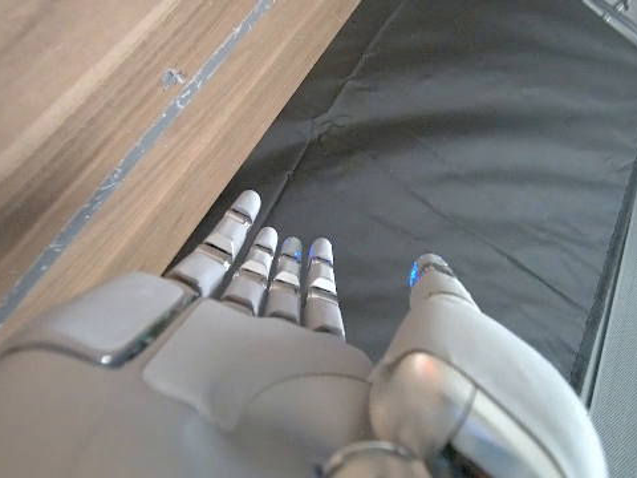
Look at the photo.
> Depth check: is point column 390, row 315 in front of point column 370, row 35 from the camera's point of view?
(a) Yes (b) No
a
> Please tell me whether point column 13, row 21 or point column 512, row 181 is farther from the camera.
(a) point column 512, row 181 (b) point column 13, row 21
a
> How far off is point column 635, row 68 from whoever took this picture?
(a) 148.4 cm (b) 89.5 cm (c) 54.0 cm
b
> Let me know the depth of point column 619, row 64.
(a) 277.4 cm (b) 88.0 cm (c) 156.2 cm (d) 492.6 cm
b
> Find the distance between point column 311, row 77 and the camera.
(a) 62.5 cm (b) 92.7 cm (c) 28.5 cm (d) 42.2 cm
a
